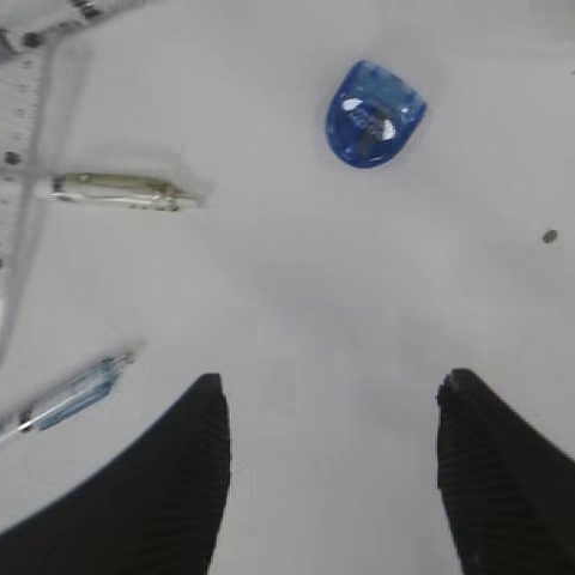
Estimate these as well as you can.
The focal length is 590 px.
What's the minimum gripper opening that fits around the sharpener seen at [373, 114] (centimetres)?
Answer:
~3.6 centimetres
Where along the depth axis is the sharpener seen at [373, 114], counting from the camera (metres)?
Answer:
~0.244 metres
